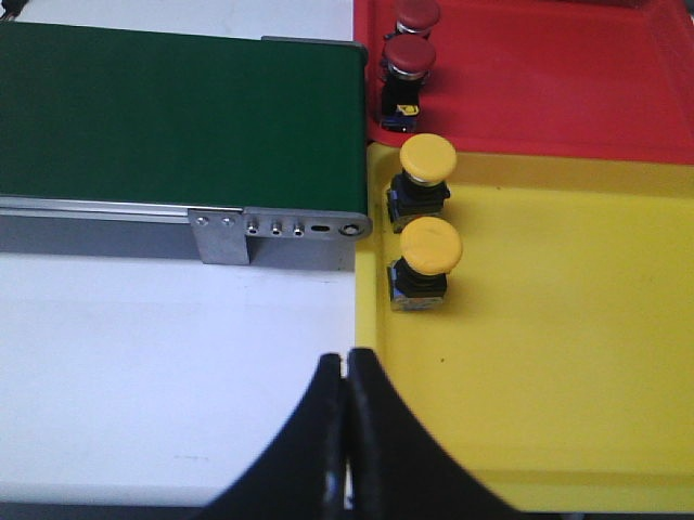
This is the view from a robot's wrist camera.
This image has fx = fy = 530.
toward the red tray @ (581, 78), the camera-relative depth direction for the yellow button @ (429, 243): farther
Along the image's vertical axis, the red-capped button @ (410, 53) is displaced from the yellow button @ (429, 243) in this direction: up.
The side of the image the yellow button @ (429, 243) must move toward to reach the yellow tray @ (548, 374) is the right.
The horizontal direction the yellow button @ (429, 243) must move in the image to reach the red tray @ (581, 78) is right.
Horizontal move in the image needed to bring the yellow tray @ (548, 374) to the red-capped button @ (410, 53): left.
